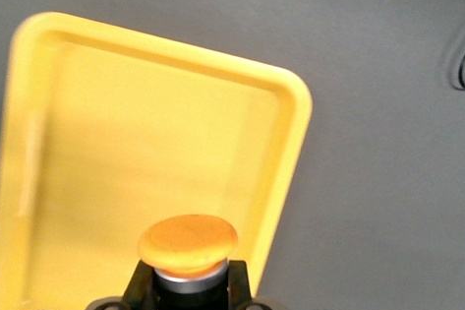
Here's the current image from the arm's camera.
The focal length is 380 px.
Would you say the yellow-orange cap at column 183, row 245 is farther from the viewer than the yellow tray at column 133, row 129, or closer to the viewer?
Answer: closer
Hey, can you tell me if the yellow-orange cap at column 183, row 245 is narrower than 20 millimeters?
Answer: Nope
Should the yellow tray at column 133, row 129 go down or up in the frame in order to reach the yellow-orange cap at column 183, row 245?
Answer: down
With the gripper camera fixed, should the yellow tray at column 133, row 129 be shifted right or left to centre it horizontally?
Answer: right
